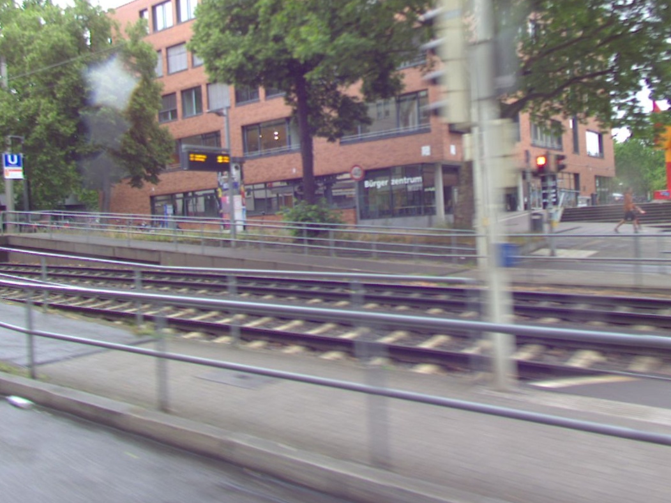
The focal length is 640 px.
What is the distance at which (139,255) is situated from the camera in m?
20.1

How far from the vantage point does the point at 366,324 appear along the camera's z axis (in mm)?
9606

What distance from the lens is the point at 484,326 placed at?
923 centimetres

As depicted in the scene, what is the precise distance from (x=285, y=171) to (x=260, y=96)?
5058mm

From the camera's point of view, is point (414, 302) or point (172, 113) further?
point (172, 113)

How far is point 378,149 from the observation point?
3477cm

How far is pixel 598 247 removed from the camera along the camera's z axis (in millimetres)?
20478

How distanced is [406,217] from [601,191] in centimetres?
2978

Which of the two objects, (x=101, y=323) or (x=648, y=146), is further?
(x=648, y=146)

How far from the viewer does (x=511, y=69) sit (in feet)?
16.5

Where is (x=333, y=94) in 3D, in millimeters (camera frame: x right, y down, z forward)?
(-77, -6458, 26579)

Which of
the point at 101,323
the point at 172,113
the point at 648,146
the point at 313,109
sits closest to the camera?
the point at 101,323

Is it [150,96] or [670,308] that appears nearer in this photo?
[670,308]

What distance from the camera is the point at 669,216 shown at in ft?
99.0

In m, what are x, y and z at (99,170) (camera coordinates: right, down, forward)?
(-13.10, -4.40, 35.69)

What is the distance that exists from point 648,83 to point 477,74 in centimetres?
1536

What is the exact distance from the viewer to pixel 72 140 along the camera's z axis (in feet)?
106

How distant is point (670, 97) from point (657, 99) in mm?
3320

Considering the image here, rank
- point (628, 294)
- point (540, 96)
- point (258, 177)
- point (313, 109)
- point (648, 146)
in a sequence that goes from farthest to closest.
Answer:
1. point (258, 177)
2. point (313, 109)
3. point (648, 146)
4. point (540, 96)
5. point (628, 294)

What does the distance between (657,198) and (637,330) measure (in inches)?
1152

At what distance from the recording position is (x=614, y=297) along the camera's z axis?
10479mm

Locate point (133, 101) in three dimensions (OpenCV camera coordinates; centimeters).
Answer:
(-1083, -787, 3429)

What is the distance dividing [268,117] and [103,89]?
33.6 feet
